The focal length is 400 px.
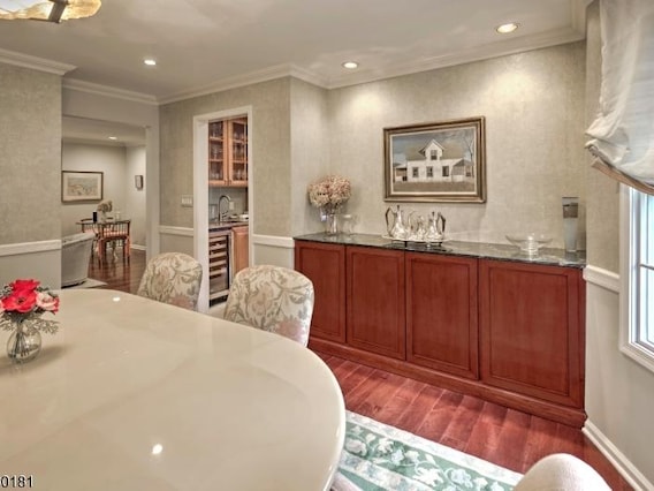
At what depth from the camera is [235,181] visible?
18.0 ft

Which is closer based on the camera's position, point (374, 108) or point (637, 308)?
point (637, 308)

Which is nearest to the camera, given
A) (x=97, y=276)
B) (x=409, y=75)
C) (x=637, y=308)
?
(x=637, y=308)

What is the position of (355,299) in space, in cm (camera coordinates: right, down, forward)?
(24, 45, 337)

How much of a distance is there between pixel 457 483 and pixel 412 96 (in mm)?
2899

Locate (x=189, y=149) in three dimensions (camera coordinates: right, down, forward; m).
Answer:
(-1.52, -1.07, 4.54)

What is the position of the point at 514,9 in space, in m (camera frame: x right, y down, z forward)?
(1.15, -1.45, 2.45)

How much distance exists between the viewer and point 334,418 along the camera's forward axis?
3.23ft

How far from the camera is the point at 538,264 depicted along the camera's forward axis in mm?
2436

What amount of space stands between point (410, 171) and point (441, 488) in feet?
8.03

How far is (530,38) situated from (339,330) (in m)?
2.66

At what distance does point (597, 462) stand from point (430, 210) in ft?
6.87

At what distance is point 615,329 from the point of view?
6.68ft

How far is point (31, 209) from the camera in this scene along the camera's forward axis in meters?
3.53

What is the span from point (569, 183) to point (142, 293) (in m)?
2.93

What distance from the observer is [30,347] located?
142 centimetres

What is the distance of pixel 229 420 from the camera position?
0.99 meters

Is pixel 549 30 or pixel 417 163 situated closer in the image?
pixel 549 30

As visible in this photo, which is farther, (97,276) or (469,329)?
(97,276)

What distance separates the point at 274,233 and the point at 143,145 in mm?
7258

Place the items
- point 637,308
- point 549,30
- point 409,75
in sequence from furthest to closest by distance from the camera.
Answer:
1. point 409,75
2. point 549,30
3. point 637,308

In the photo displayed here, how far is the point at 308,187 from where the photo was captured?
3.80m

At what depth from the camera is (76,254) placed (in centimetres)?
608
